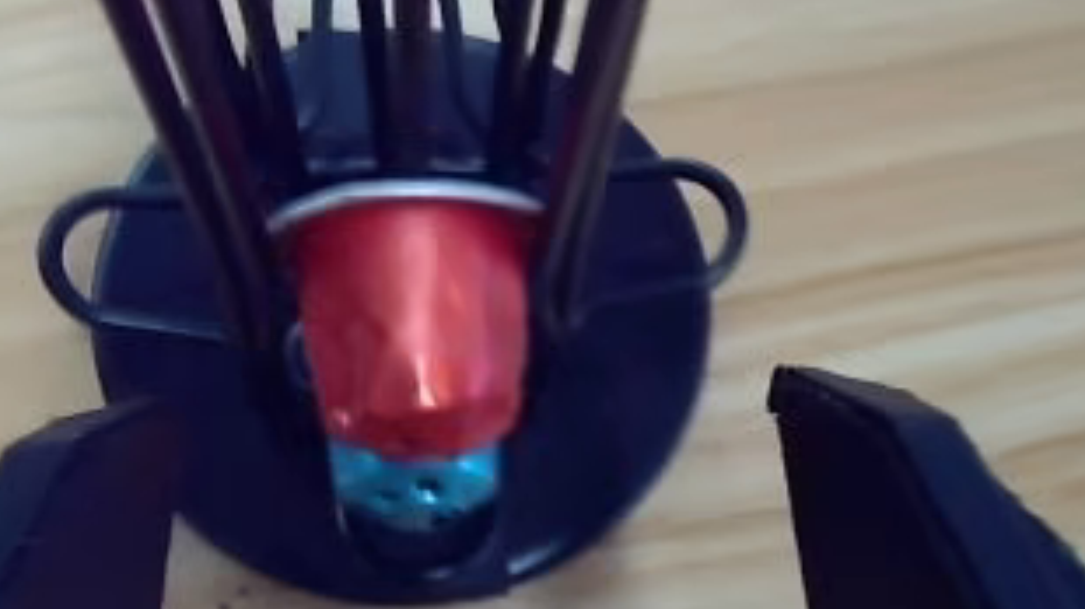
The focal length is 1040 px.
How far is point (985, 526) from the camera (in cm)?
8.8
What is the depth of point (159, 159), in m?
0.195
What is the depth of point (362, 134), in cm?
18.9
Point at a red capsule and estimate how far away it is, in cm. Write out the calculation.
Pixel: (407, 316)
Opposite edges: (406, 183), (406, 456)
Size in pixels = 456 − 183 = 273 px
Physical size ≈ 3.2 cm
Distance from the camera = focal length × physical size / size in pixels = 1040 × 3.2 / 273 = 12.2 cm
